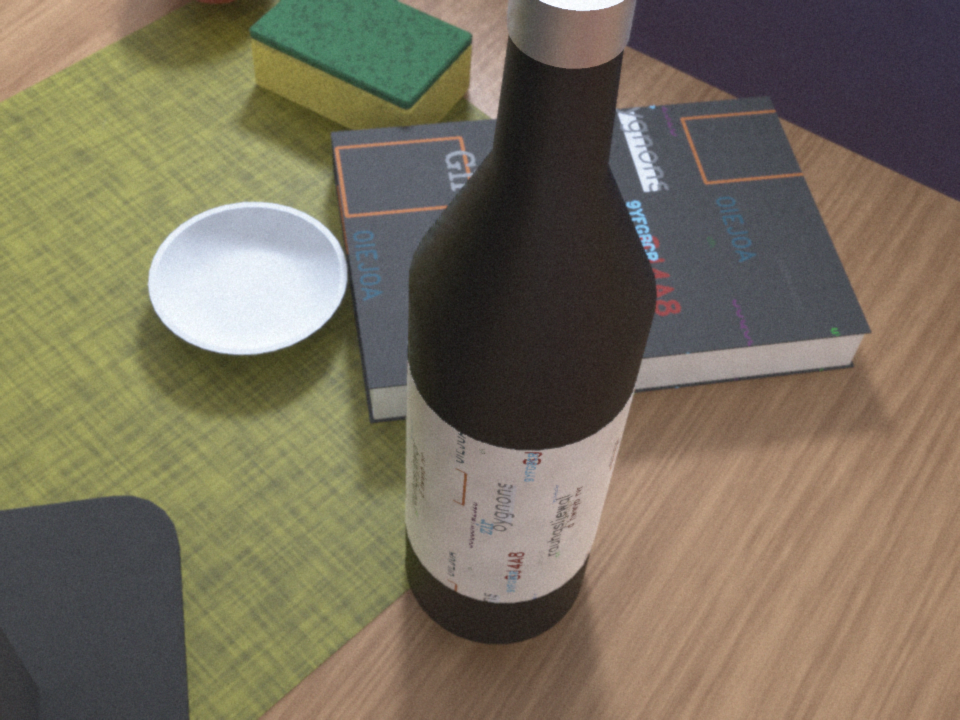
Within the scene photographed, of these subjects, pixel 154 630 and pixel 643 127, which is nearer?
pixel 154 630

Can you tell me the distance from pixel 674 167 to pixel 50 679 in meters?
0.38

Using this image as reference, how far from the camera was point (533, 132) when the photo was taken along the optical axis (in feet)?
1.05

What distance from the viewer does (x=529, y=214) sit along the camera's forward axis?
340 mm

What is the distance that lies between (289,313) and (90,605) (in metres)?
0.17

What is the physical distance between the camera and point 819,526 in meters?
0.56

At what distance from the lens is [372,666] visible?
0.51m

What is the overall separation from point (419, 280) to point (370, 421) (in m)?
0.21

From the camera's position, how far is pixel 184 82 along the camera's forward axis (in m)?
0.70

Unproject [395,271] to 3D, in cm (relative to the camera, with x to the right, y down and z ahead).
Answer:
(-3.9, -4.1, 59.2)

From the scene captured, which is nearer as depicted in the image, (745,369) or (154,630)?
(154,630)

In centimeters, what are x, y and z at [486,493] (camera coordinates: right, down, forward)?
(0.2, 4.4, 42.0)

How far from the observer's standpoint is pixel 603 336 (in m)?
0.36

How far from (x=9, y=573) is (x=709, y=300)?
0.33 m

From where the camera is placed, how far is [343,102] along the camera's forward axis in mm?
669

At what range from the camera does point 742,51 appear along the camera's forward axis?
2.892ft

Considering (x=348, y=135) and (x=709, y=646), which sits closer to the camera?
(x=709, y=646)

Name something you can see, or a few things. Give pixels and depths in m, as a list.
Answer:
- bottle (525, 339): 0.359 m
- sponge (362, 61): 0.659 m
